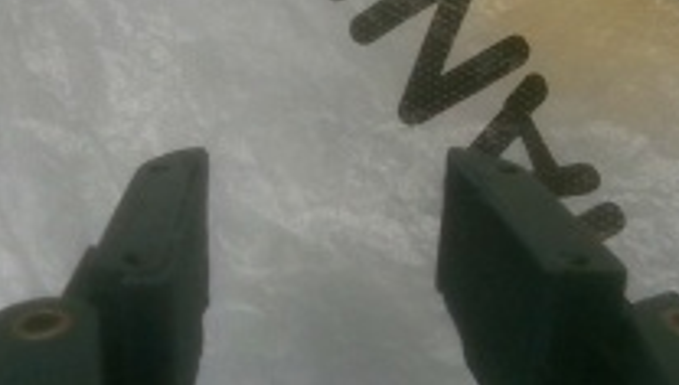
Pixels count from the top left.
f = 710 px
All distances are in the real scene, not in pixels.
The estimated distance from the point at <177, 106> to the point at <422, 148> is 6 cm.
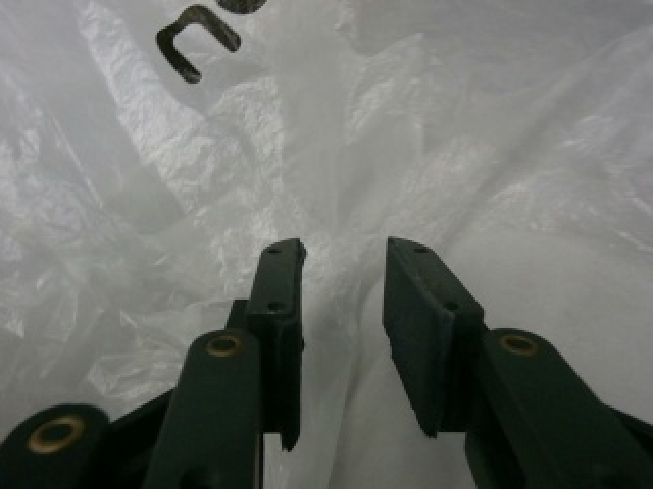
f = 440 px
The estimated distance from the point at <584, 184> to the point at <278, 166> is 9 cm.
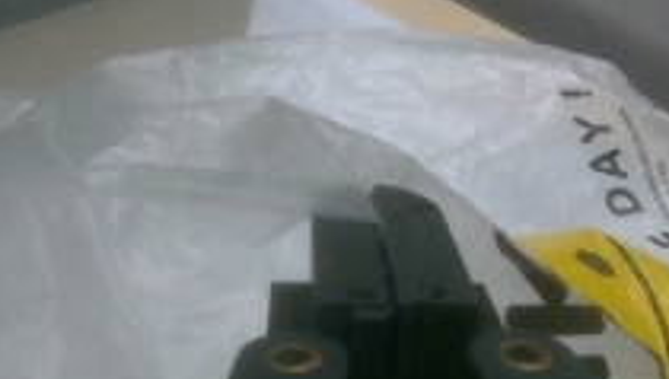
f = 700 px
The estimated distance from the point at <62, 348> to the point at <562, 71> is 22 cm.
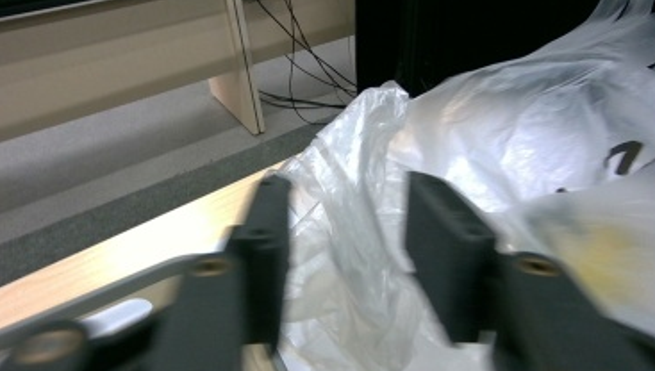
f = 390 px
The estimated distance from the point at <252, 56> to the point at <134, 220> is 79 cm.
